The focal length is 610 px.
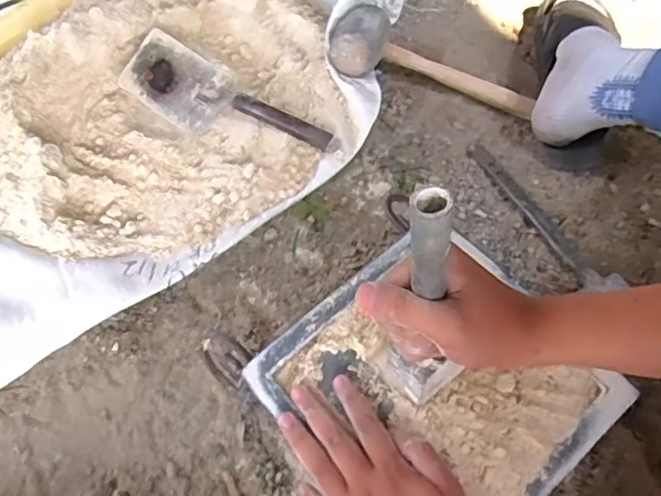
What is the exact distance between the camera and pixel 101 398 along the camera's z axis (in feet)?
2.207

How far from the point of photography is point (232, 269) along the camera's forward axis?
28.66 inches

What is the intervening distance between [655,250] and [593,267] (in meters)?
0.088

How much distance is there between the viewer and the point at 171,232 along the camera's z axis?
28.79 inches

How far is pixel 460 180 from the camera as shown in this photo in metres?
0.779

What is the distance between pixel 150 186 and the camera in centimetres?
75.6

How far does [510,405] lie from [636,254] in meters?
0.327

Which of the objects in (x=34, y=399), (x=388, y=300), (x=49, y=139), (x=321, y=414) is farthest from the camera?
(x=49, y=139)

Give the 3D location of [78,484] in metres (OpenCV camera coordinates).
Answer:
(-0.259, 0.243, 0.624)

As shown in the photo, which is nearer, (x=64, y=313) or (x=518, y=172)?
(x=64, y=313)

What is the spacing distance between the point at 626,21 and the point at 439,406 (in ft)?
2.342

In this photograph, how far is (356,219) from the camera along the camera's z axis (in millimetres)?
756

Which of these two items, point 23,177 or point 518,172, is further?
point 518,172

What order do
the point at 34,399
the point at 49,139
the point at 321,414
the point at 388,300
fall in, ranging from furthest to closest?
the point at 49,139 > the point at 34,399 > the point at 321,414 > the point at 388,300

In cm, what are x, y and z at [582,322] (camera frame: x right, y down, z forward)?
(16.2, 4.8, 39.6)

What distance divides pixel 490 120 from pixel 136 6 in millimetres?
515

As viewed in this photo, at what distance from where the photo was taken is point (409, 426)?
0.515m

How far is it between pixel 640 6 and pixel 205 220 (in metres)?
0.729

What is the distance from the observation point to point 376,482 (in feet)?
1.545

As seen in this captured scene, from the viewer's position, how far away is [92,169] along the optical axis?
2.499 ft

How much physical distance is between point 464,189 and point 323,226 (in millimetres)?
184

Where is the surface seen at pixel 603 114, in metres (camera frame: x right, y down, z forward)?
(0.316, -0.155, 0.712)

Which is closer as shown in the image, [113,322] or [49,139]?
[113,322]
